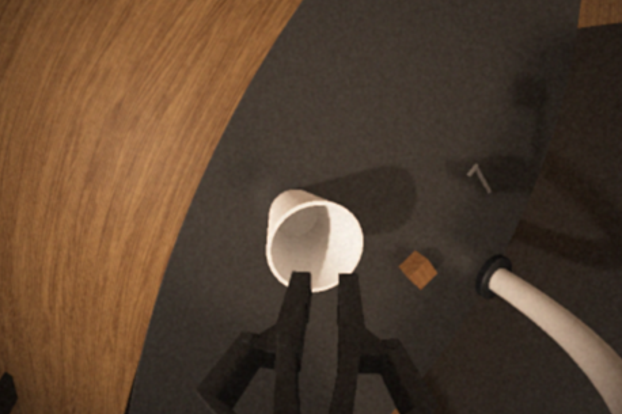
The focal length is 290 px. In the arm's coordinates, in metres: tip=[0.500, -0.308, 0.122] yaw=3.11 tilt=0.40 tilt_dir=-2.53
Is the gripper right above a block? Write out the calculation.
Block: pixel (418, 269)
Where the gripper would land: (284, 209)
Error right in the image ≈ 0.190 m
Error up in the image ≈ -0.113 m
Image right, in the arm's axes = (cos(yaw), sin(yaw)) = (cos(3.11), sin(3.11)) = (-1.000, 0.032)
Image up, in the arm's axes = (-sin(yaw), cos(yaw)) = (-0.032, -1.000)
Move = error right · image right + error up · image up = 0.190 · (-1.000, 0.032) + (-0.113) · (-0.032, -1.000) = (-0.186, 0.119) m
Target = tip + move = (0.500, -0.308) + (-0.186, 0.119) = (0.314, -0.189) m
Distance to move = √((-0.186)² + 0.119²) = 0.221 m
Lined up (within 0.02 m)? 0.221 ≥ 0.02, so no
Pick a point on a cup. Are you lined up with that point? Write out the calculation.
Cup: pixel (311, 239)
Where the gripper would land: (284, 209)
Error right in the image ≈ 0.039 m
Error up in the image ≈ -0.054 m
Image right, in the arm's axes = (cos(yaw), sin(yaw)) = (cos(3.11), sin(3.11)) = (-1.000, 0.032)
Image up, in the arm's axes = (-sin(yaw), cos(yaw)) = (-0.032, -1.000)
Move = error right · image right + error up · image up = 0.039 · (-1.000, 0.032) + (-0.054) · (-0.032, -1.000) = (-0.037, 0.055) m
Target = tip + move = (0.500, -0.308) + (-0.037, 0.055) = (0.463, -0.253) m
Distance to move = √((-0.037)² + 0.055²) = 0.066 m
Lined up (within 0.02 m)? 0.066 ≥ 0.02, so no
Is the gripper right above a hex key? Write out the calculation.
Hex key: pixel (480, 175)
Where the gripper would land: (284, 209)
Error right in the image ≈ 0.317 m
Error up in the image ≈ 0.013 m
Image right, in the arm's axes = (cos(yaw), sin(yaw)) = (cos(3.11), sin(3.11)) = (-1.000, 0.032)
Image up, in the arm's axes = (-sin(yaw), cos(yaw)) = (-0.032, -1.000)
Move = error right · image right + error up · image up = 0.317 · (-1.000, 0.032) + 0.013 · (-0.032, -1.000) = (-0.317, -0.003) m
Target = tip + move = (0.500, -0.308) + (-0.317, -0.003) = (0.183, -0.311) m
Distance to move = √((-0.317)² + (-0.003)²) = 0.317 m
Lined up (within 0.02 m)? 0.317 ≥ 0.02, so no
